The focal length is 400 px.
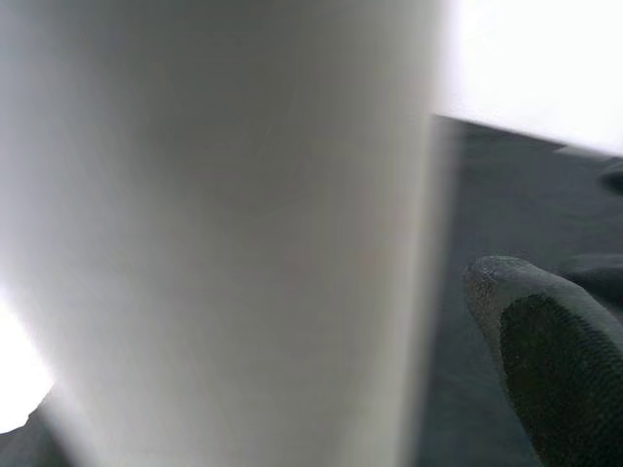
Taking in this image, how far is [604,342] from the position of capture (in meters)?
0.06

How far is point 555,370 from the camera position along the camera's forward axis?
0.07m

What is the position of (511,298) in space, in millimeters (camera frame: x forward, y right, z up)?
(77, 39, -12)

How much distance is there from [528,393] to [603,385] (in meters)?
0.01

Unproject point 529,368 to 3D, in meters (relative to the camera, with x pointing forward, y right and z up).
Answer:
(0.072, 0.040, -0.024)

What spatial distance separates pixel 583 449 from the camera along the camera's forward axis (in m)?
0.06

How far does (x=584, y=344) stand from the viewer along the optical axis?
0.06 meters

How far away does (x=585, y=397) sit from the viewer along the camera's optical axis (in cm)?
6.1

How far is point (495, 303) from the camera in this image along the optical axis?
8.1 cm

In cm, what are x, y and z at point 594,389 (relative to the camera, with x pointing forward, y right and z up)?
(6.0, 4.3, -2.4)

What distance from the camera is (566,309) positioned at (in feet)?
0.22

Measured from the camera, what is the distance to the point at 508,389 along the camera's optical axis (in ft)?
0.25

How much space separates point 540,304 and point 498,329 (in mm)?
12

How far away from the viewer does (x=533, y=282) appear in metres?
0.07

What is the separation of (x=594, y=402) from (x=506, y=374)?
18 millimetres
